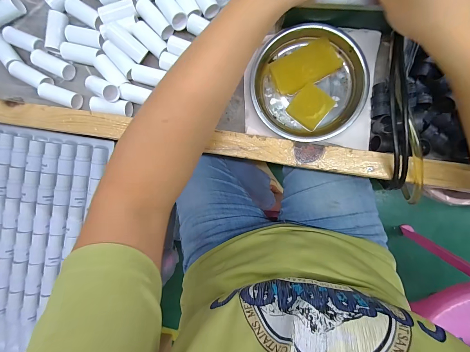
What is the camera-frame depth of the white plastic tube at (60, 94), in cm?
30.7
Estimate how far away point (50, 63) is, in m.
0.295
